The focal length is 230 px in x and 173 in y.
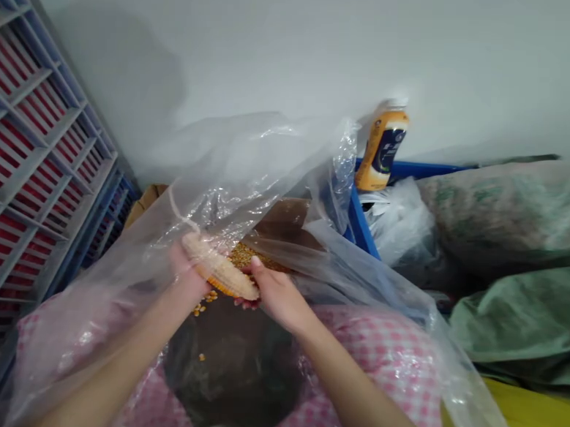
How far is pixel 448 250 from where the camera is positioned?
559 mm

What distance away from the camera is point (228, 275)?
25.7 cm

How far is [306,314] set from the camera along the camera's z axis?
23.8 cm

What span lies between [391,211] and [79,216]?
591 millimetres

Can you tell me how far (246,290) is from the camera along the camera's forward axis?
0.255 meters

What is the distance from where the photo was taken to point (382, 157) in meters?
0.517

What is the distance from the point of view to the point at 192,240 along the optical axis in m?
0.270

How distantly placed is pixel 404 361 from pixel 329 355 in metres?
0.097

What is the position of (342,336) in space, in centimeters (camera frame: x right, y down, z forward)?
(7.6, 22.1, 31.0)

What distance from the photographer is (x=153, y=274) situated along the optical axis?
0.763 ft

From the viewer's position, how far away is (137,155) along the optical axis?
0.544 m

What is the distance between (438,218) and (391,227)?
0.110 meters

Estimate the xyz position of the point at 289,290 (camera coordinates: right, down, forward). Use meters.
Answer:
(0.005, 0.114, 0.252)

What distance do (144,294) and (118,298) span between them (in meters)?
0.027

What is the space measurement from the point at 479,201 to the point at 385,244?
0.185 m

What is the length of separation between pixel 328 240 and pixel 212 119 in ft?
1.311

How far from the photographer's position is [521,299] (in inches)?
14.45

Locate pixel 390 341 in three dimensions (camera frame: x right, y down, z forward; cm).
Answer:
(11.8, 19.5, 27.0)
